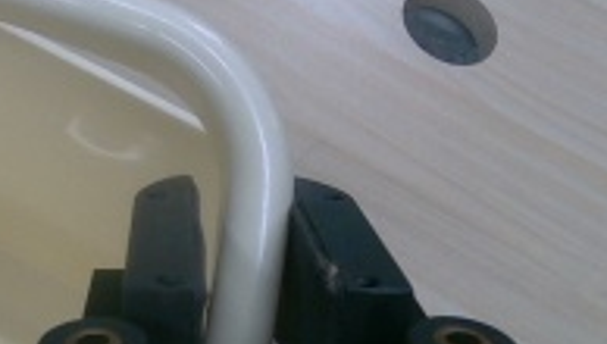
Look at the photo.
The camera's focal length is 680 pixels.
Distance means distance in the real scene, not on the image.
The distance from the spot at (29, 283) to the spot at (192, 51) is 7.3 inches.
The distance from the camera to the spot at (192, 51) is 3.5 inches.
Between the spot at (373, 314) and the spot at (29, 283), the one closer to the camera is the spot at (373, 314).
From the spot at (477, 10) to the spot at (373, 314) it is 12.8 inches.
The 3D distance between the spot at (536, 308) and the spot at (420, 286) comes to 2.0 inches.
